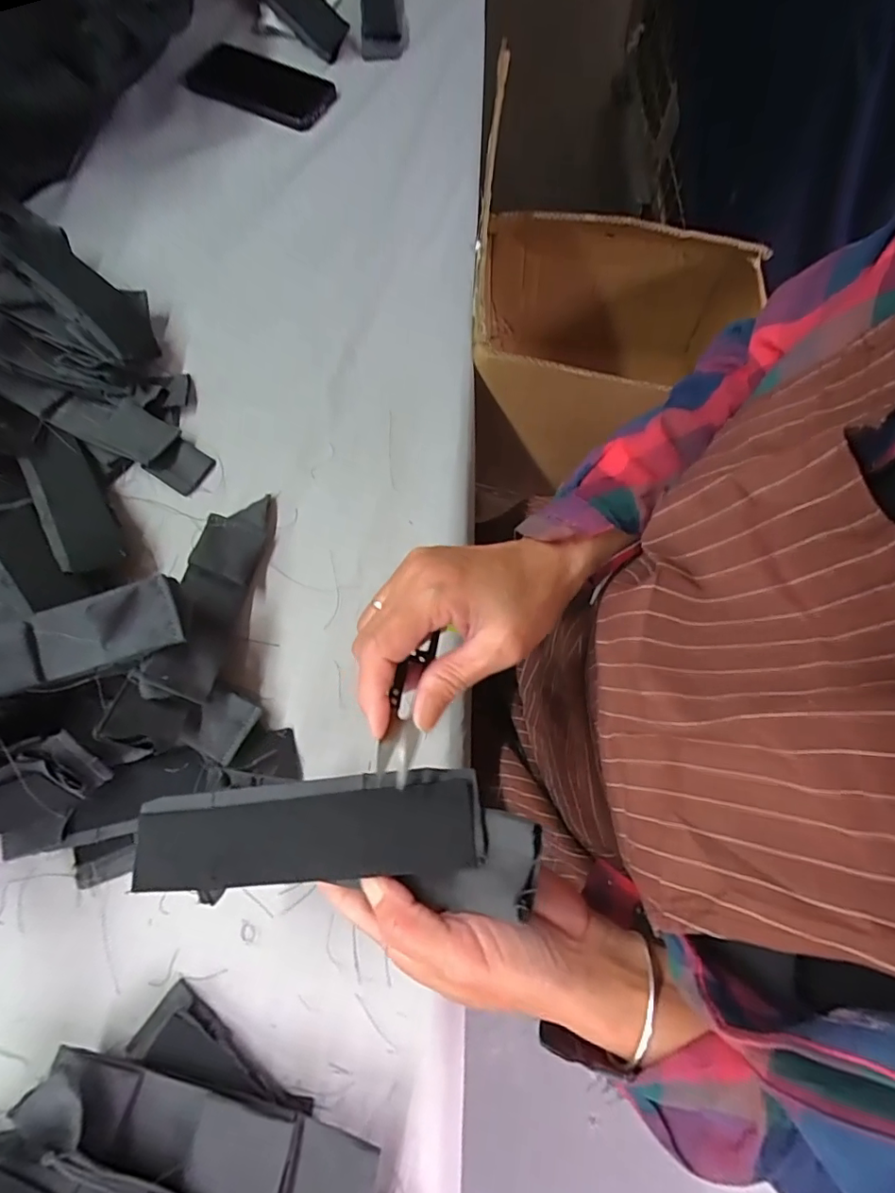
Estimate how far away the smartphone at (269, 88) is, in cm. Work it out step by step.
Opposite edges: (195, 63), (328, 111)
Real size parallel to the image plane ≈ 15.7 cm
Apparent size = √((328 − 195)² + (111 − 63)²) = 141 px
Focal length ≈ 530 px
Distance from the camera = focal length × real size / apparent size = 530 × 15.7 / 141 = 59.0 cm
